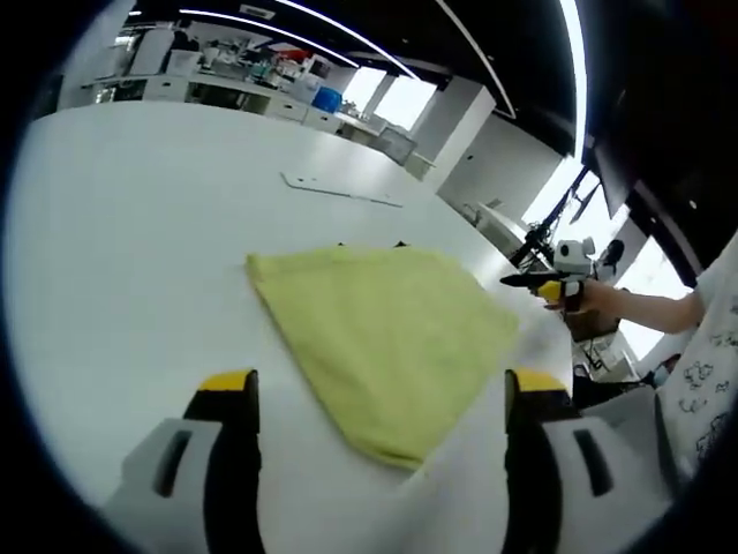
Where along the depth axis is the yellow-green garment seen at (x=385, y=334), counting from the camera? The depth of the yellow-green garment seen at (x=385, y=334) is 21.7 centimetres.
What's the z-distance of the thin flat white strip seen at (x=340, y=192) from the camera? The camera is separated from the thin flat white strip seen at (x=340, y=192) by 43.7 centimetres.
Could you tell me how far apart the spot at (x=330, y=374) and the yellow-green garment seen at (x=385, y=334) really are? The straight-line distance between the spot at (x=330, y=374) and the yellow-green garment seen at (x=385, y=334) is 7.6 centimetres.
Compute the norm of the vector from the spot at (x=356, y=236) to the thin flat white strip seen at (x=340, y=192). As the crow flies, the spot at (x=356, y=236) to the thin flat white strip seen at (x=340, y=192) is 14.3 centimetres.
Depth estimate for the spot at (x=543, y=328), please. The spot at (x=543, y=328) appears at a camera distance of 49.1 centimetres.
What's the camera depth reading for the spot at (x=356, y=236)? The range from the camera to the spot at (x=356, y=236) is 34.1 centimetres.
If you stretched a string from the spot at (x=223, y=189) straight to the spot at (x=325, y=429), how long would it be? In the real scene, the spot at (x=223, y=189) and the spot at (x=325, y=429) are separated by 29.4 centimetres, point to point.
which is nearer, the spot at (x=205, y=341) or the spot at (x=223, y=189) Between the spot at (x=205, y=341) and the spot at (x=223, y=189), the one that comes first in depth is the spot at (x=205, y=341).
